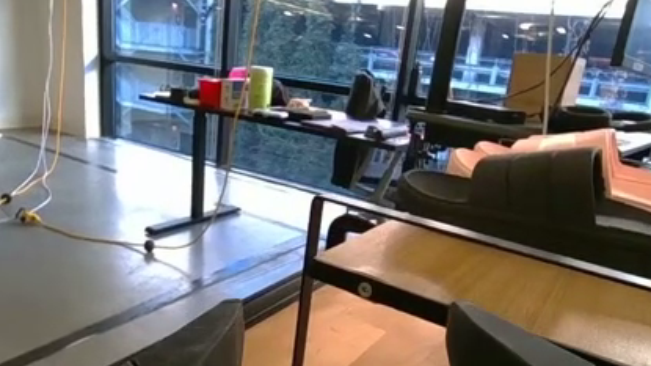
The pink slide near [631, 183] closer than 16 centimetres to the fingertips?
nope

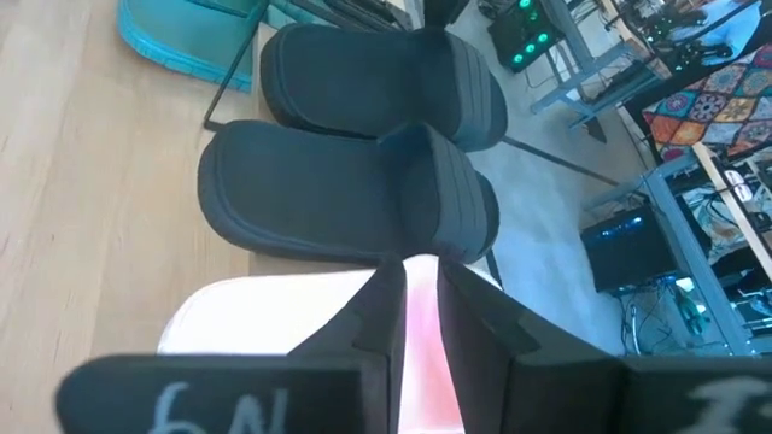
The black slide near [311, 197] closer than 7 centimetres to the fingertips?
nope

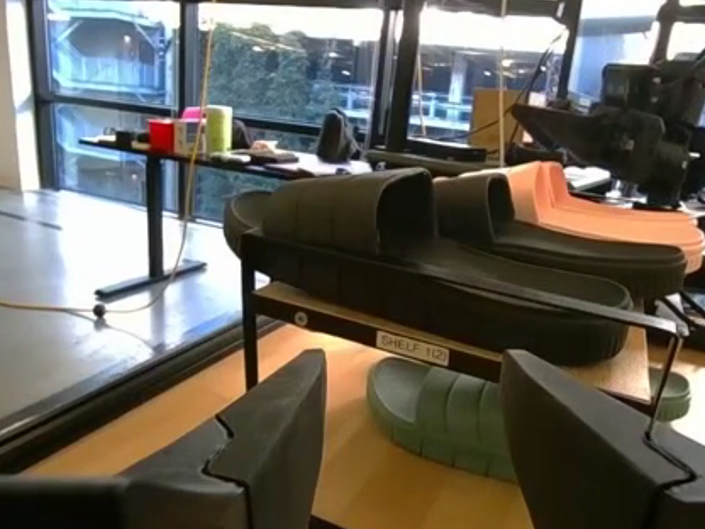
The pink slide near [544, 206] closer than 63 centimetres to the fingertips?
yep

